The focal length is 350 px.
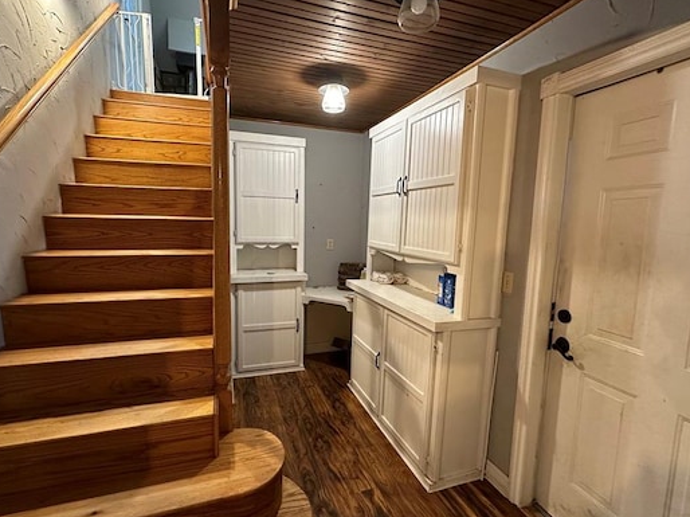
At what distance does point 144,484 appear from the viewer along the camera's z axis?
1.25 m

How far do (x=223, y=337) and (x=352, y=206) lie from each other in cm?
253

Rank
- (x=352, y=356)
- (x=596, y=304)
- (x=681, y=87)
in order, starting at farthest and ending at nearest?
(x=352, y=356) > (x=596, y=304) > (x=681, y=87)

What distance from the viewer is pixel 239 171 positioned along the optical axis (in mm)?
2888

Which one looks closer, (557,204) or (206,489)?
(206,489)

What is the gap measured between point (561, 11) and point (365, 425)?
2.59m

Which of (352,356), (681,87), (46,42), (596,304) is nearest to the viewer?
(681,87)

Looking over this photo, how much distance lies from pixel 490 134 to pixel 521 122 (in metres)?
0.16

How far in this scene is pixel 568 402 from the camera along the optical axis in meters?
1.61

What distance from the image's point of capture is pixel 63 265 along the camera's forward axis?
5.47 ft

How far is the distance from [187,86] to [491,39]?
15.7 ft

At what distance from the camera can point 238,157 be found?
2.88 meters

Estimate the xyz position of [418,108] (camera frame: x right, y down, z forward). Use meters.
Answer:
(0.44, -0.91, 2.12)

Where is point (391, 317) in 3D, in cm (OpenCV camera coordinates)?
(29, 38, 222)

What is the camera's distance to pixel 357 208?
3768 millimetres

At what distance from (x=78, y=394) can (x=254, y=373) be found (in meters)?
1.80

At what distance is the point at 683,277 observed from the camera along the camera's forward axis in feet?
4.00

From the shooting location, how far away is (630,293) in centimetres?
138

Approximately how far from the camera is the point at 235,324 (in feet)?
9.66

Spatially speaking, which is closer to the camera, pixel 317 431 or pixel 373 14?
pixel 373 14

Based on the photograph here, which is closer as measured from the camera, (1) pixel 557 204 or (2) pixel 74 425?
(2) pixel 74 425

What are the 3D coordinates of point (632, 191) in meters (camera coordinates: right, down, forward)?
(1.10, -0.26, 1.36)

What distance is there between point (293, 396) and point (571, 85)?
2621 millimetres
